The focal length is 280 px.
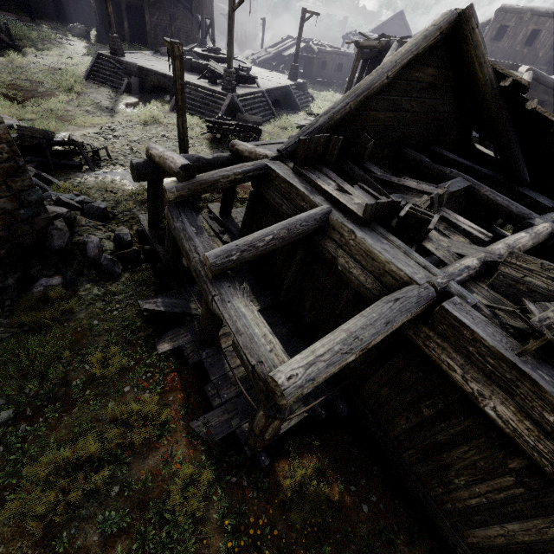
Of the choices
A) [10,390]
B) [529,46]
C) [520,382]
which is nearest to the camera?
[520,382]

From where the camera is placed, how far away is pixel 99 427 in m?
4.64

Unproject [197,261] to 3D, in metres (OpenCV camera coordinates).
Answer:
(-1.41, -0.27, 4.93)

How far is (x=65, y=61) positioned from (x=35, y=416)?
30.0 m

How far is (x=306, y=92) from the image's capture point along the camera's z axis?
1020 inches

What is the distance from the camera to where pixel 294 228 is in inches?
191

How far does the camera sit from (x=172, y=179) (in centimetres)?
1191

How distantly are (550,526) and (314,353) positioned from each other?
3491 mm

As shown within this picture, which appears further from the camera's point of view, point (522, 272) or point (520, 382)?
point (522, 272)

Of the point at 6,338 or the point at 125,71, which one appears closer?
the point at 6,338

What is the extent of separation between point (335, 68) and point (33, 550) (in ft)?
145

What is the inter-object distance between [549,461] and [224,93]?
68.7 ft

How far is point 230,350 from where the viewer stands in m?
6.15

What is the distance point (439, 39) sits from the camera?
6.58 m

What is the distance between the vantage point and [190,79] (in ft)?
62.8

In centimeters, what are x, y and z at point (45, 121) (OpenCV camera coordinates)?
(-1106, -742, 1323)

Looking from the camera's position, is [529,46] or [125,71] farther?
[529,46]

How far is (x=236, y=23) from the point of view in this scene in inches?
2697

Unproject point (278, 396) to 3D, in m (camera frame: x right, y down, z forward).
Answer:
(0.01, 1.36, 3.15)

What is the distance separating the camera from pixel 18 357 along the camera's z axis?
17.2ft

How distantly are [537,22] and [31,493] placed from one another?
3391 centimetres

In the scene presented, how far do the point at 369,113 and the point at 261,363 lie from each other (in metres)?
7.02

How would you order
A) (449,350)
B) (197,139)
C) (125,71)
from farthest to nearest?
(125,71) > (197,139) > (449,350)
